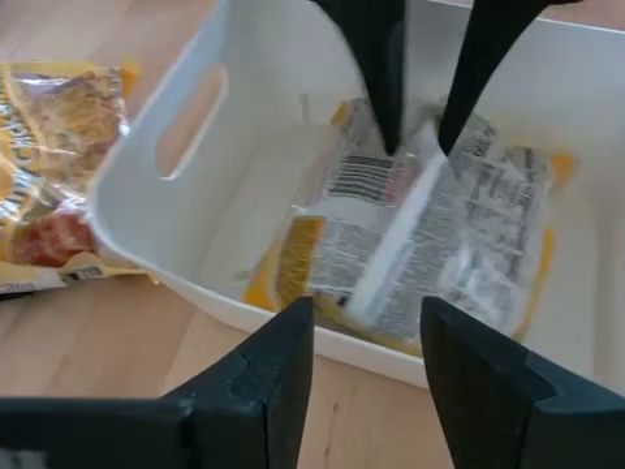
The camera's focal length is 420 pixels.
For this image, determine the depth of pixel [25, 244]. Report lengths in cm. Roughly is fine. Roughly 17 cm
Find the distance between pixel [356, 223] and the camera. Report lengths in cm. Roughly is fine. Roughly 16 cm
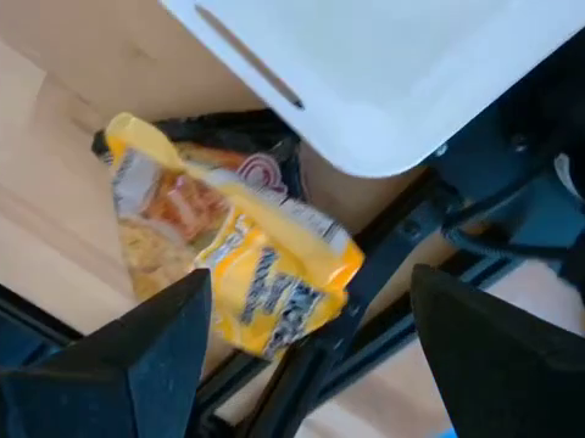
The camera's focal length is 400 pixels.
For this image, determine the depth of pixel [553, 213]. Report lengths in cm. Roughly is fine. Roughly 20 cm
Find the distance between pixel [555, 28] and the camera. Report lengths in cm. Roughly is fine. Roughly 13 cm
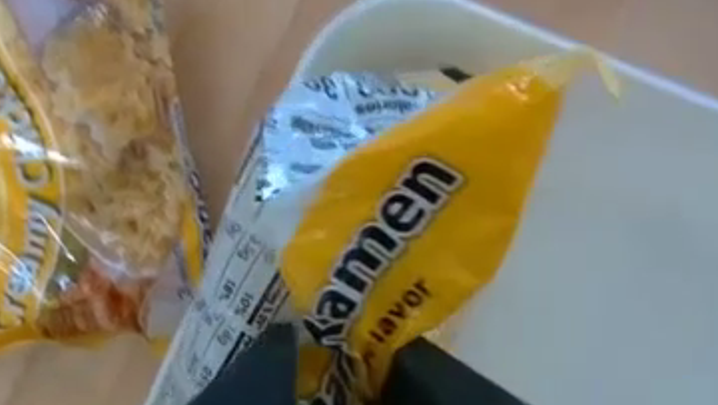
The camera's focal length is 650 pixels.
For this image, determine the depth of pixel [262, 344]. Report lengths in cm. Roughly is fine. Roughly 9 cm
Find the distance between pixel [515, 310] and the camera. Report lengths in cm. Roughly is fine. Roughly 21 cm
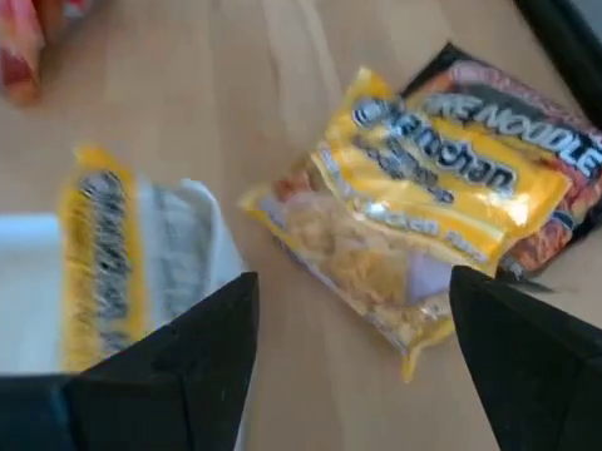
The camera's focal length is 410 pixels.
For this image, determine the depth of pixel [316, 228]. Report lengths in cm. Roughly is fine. Roughly 22 cm
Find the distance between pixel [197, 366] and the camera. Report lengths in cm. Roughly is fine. Roughly 6 cm
